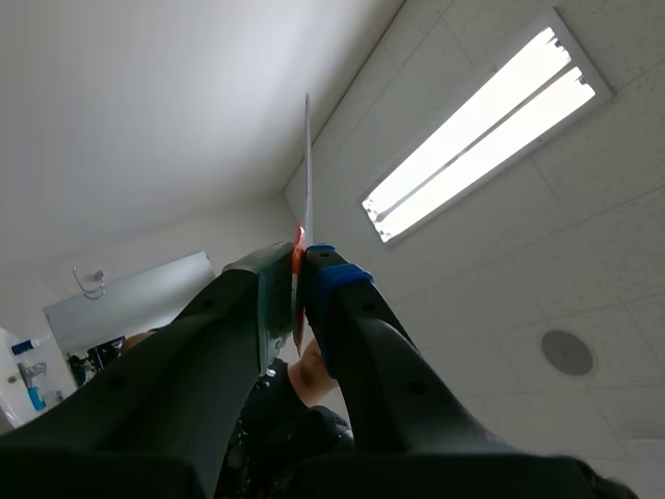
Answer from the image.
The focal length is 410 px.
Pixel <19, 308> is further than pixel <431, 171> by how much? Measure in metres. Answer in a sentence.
Measured from the camera, pixel <19, 308> sits behind pixel <431, 171> by 0.33m.
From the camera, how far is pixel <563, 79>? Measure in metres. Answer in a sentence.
From where the picture was taken, pixel <563, 79> is about 1.15m away.
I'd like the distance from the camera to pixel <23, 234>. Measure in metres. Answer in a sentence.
Along the camera's viewing axis, pixel <23, 234> is 1.71m out.
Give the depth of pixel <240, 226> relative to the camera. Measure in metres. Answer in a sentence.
In camera coordinates, pixel <240, 226> has a depth of 2.56m.
